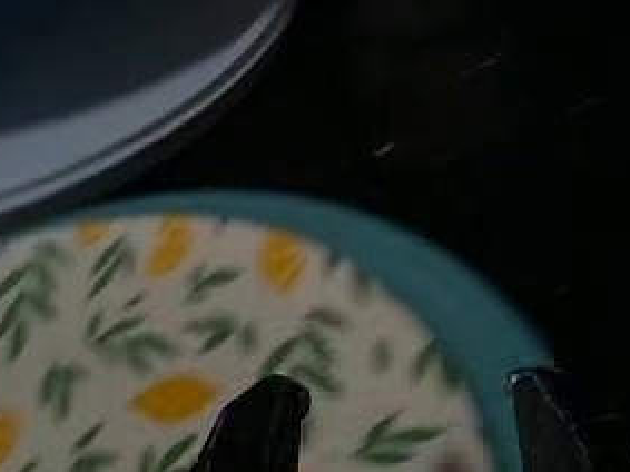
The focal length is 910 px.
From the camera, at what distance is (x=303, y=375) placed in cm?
19.7

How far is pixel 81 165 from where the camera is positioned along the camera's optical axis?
0.295m

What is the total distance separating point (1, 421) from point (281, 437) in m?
0.146

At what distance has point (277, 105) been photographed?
12.10 inches

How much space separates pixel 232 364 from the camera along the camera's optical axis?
20.7cm

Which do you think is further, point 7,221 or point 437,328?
point 7,221

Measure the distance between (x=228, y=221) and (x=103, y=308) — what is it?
0.039 metres

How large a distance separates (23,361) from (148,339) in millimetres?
33

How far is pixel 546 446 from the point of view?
9.1 cm

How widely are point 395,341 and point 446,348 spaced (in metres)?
0.012

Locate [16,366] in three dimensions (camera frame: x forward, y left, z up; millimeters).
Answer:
(227, 74, -33)

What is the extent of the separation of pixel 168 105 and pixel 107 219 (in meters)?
0.065

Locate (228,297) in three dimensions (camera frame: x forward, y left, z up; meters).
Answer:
(0.222, 0.021, -0.015)

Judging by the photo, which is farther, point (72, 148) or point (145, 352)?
point (72, 148)

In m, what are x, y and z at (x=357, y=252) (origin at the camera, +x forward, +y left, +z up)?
(0.218, -0.010, -0.004)

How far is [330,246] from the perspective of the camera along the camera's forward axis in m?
0.222

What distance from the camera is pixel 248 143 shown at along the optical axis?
29.6 centimetres

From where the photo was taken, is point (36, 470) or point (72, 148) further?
point (72, 148)

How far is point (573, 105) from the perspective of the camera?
10.64 inches

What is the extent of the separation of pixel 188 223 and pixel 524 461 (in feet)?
0.523

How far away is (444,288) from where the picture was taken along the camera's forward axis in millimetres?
202
